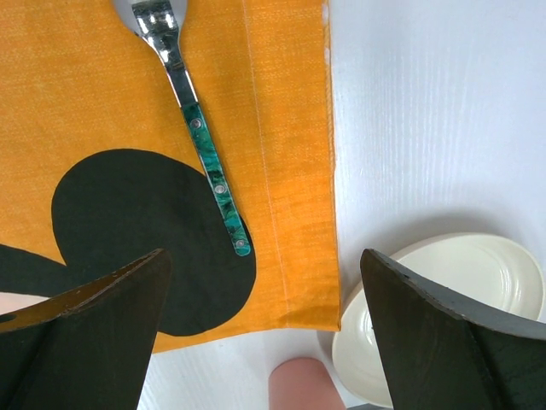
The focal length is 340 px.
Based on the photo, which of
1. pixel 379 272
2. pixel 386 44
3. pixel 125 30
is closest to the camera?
pixel 379 272

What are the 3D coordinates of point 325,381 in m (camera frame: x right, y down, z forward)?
(0.047, 0.156, 0.298)

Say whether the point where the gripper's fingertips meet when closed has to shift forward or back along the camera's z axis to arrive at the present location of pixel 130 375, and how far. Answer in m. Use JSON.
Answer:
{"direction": "back", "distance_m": 0.042}

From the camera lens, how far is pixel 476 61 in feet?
0.742

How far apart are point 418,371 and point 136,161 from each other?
19.4cm

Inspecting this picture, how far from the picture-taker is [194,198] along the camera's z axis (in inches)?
9.15

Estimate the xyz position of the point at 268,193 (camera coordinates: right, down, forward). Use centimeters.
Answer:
(-0.3, -1.0, 23.9)

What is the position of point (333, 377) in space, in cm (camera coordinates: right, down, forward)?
(6.1, 17.2, 33.7)

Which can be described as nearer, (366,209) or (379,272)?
(379,272)

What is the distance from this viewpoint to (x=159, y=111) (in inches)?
8.08

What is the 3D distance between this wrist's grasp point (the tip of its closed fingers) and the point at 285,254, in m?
0.116

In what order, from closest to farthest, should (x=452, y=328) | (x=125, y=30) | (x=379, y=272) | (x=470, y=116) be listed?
(x=452, y=328) < (x=379, y=272) < (x=125, y=30) < (x=470, y=116)

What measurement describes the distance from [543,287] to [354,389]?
0.200 m

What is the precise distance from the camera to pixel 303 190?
0.243 metres

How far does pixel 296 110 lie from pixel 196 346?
0.715 ft

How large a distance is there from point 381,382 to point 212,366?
0.574 ft

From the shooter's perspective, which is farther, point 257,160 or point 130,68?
point 257,160

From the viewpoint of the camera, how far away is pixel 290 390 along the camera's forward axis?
0.945 feet

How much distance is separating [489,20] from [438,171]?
0.104 metres

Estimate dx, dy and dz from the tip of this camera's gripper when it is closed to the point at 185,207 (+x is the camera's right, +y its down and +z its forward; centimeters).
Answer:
(-5.7, -2.0, 8.5)

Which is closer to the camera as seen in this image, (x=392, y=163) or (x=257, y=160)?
(x=257, y=160)

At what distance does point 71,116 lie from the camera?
0.651 feet

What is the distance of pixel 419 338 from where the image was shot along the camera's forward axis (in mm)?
93

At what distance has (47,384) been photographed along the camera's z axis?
67mm

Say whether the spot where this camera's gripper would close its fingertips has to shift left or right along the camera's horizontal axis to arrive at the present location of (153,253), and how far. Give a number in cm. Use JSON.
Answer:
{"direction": "left", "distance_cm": 4.3}

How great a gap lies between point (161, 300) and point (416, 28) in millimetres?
218

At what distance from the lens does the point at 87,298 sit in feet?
0.289
